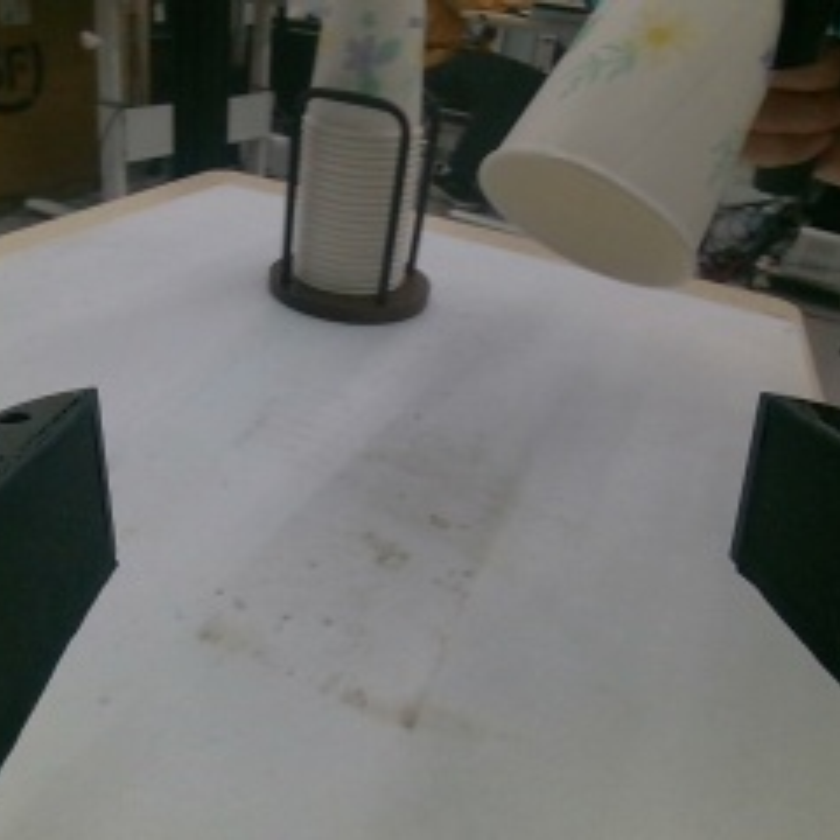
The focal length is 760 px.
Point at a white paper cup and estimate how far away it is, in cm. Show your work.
Location: (607, 169)
Opposite edges: (548, 82), (738, 156)
Span in pixels = √((738 − 548)² + (156 − 82)²) = 204 px
Real span ≈ 5.5 cm
Depth = focal length × real span / span in pixels = 760 × 5.5 / 204 = 20.5 cm
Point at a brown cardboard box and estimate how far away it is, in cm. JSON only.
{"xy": [5, 61], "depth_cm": 222.1}
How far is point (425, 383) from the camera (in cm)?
41.4
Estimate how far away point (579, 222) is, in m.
0.224
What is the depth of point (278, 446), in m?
0.346
